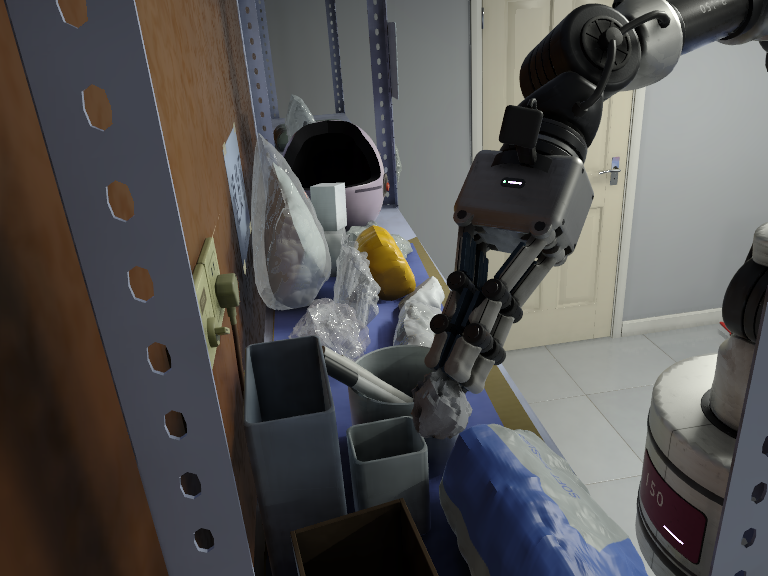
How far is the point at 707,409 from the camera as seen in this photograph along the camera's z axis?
0.85m

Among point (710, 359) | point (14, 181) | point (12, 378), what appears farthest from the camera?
point (710, 359)

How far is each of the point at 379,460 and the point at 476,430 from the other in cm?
8.7

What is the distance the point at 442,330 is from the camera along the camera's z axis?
0.42 m

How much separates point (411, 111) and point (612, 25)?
2544 mm

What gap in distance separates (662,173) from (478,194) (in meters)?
3.19

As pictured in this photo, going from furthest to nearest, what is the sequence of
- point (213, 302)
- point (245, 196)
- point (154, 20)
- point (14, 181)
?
1. point (245, 196)
2. point (213, 302)
3. point (154, 20)
4. point (14, 181)

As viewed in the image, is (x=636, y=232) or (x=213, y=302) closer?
(x=213, y=302)

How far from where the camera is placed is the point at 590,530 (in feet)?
1.45

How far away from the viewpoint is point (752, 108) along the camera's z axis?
319.0 centimetres

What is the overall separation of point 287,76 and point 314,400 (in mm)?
2501

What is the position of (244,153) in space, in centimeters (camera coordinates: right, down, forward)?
(-31.3, -30.2, 136.6)

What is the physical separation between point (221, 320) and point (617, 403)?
9.033 feet

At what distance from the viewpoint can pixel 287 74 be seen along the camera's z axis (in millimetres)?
2766

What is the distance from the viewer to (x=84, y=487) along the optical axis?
270 mm

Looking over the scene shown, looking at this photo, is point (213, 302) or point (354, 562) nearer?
point (354, 562)

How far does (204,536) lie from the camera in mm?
493

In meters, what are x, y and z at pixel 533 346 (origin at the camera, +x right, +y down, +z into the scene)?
(0.874, 0.342, 3.554)

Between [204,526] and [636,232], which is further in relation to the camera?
[636,232]

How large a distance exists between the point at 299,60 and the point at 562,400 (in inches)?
81.58

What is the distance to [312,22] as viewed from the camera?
2699mm

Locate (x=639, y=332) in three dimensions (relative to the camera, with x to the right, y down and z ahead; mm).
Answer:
(1520, 265, 3615)

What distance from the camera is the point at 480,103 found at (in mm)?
2944
